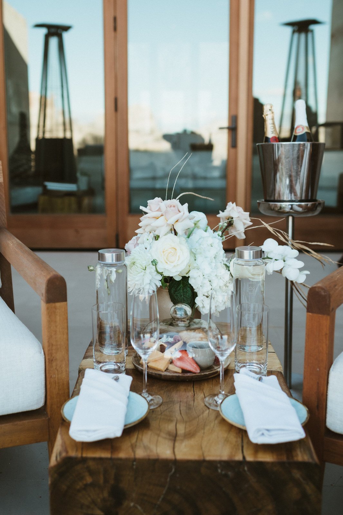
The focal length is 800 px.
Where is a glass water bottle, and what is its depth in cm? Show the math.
Position in the image: (249, 289)
Opposite edges: (247, 247), (249, 360)
Size in the image = sqrt((249 - 247)^2 + (360 - 247)^2) = 113 px
True size ≈ 24.8 cm
Depth = focal length * true size / size in the image = 800 * 24.8 / 113 = 175.6 cm
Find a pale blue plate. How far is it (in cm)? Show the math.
Position in the image: (237, 412)
Opposite edges: (219, 411), (308, 412)
Size in the image = sqrt((308 - 219)^2 + (412 - 411)^2) = 89 px
True size ≈ 16.2 cm
Depth = focal length * true size / size in the image = 800 * 16.2 / 89 = 145.6 cm
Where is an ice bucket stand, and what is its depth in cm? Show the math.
Position in the image: (288, 203)
Opposite edges: (288, 384), (292, 143)
Size in the image = sqrt((292 - 288)^2 + (384 - 143)^2) = 241 px
True size ≈ 65.0 cm
Depth = focal length * true size / size in the image = 800 * 65.0 / 241 = 215.8 cm
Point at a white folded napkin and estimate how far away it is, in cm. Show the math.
Position in the image: (266, 409)
Opposite edges: (240, 370), (289, 441)
Size in the image = sqrt((289 - 240)^2 + (441 - 370)^2) = 86 px
True size ≈ 15.2 cm
Depth = focal length * true size / size in the image = 800 * 15.2 / 86 = 141.4 cm
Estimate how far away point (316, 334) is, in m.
1.57
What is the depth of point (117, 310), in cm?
163.9
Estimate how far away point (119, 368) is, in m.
1.64
